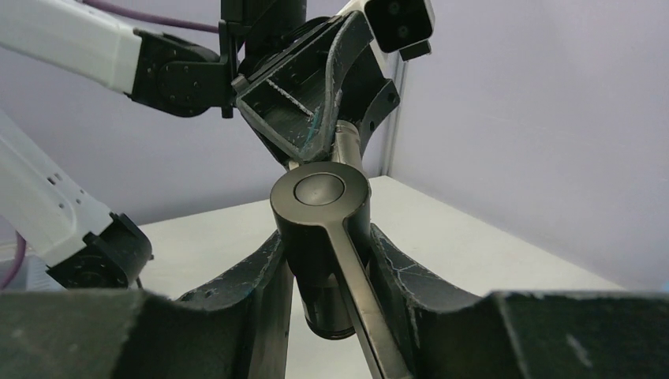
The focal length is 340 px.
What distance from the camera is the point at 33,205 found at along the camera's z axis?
0.315 m

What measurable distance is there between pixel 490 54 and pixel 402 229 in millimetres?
428

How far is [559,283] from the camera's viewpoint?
1.978 ft

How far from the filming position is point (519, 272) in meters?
0.623

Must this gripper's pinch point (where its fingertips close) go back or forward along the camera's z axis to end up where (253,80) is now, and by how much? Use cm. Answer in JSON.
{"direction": "forward", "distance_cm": 6.5}

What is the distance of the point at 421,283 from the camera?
0.082 meters

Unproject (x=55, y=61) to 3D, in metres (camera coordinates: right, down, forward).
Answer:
(-0.220, -0.102, 0.269)

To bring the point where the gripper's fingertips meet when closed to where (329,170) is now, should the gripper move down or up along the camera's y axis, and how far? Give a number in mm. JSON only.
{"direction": "up", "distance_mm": 23}

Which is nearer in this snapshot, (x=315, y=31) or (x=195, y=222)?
(x=315, y=31)

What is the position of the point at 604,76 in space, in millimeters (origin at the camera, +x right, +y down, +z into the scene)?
(478, -200, 594)

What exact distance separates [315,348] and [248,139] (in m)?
0.494

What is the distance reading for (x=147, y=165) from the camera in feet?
2.185

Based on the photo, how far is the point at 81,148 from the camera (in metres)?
0.592

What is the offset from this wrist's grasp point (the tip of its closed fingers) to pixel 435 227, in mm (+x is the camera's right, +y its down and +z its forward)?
(229, 65, 604)

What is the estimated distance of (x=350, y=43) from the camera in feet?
0.687

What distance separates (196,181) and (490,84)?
0.681 metres

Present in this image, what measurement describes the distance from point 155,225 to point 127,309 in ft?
2.313

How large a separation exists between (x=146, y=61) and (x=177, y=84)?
1.12 inches

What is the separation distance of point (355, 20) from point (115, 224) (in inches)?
13.12

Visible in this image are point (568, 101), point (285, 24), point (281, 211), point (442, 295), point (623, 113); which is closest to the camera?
point (442, 295)

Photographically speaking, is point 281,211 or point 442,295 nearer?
point 442,295

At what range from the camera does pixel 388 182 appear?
3.194 ft

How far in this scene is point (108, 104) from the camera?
0.590 meters

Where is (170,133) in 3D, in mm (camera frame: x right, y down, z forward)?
(-319, -113, 666)

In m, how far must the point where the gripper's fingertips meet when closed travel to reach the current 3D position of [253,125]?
0.087

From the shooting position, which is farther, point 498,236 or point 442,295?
point 498,236

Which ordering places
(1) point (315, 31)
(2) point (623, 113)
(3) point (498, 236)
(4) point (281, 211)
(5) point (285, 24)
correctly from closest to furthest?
1. (4) point (281, 211)
2. (1) point (315, 31)
3. (5) point (285, 24)
4. (2) point (623, 113)
5. (3) point (498, 236)
